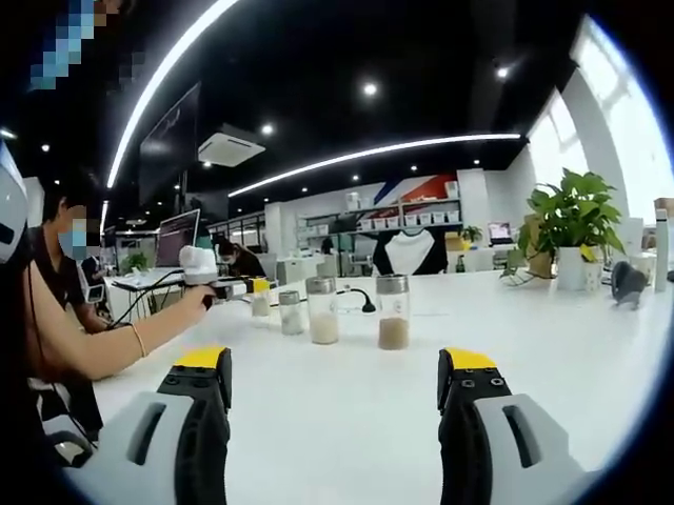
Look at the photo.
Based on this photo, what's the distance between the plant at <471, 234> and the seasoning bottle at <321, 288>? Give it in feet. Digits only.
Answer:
10.0
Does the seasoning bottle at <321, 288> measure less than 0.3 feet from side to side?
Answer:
Yes.
